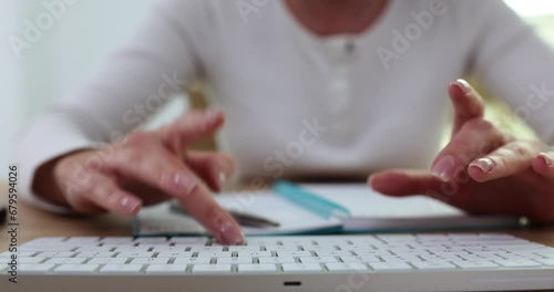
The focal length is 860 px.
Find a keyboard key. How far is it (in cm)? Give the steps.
Position in the image: (77, 269)
Endpoints: (54, 270), (99, 266)
Size in the image = √((99 − 54)² + (270 − 266)²) = 45 px
Actual size ≈ 1.9 cm
Distance from the camera = focal length × actual size ÷ size in the image = 860 × 1.9 ÷ 45 = 36.3 cm
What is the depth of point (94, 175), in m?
0.48
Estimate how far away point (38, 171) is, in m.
0.54
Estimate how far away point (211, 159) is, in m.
0.53
